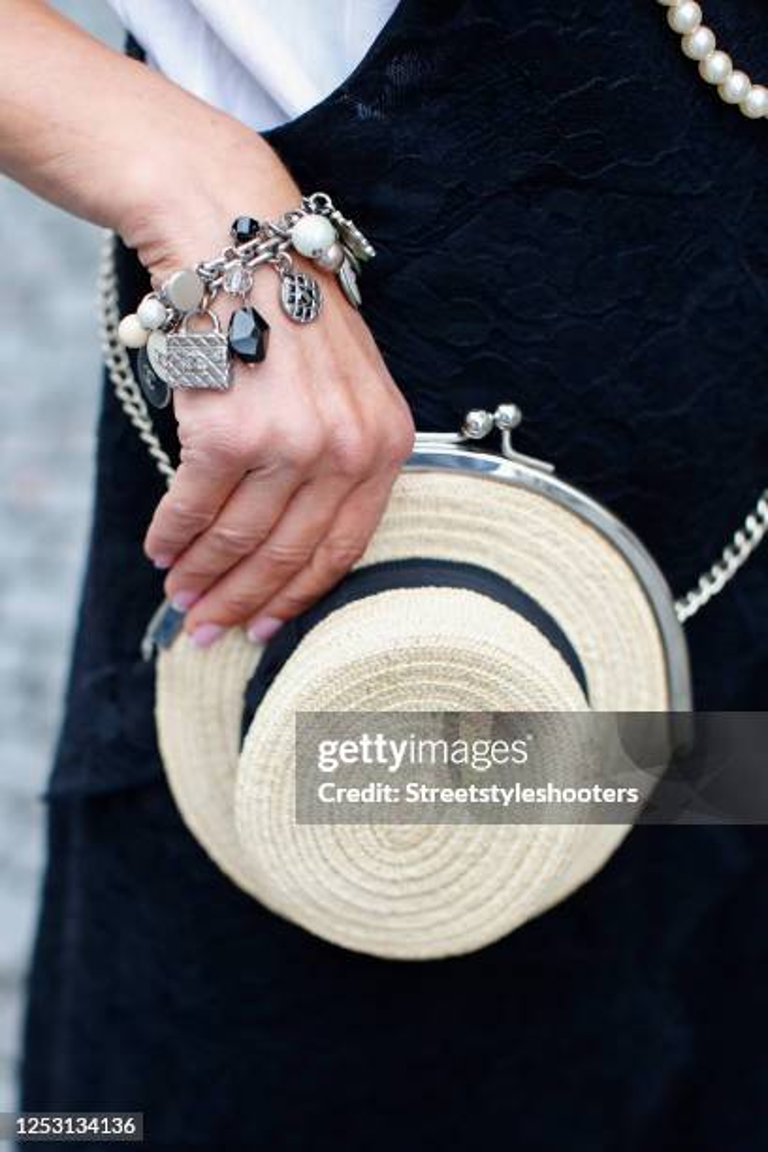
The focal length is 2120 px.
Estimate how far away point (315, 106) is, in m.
0.692
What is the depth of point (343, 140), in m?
0.692
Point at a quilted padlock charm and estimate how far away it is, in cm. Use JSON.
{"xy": [198, 356], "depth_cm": 66.3}
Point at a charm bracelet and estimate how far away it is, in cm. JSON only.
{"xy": [236, 279], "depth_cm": 66.8}
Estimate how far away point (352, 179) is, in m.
0.702
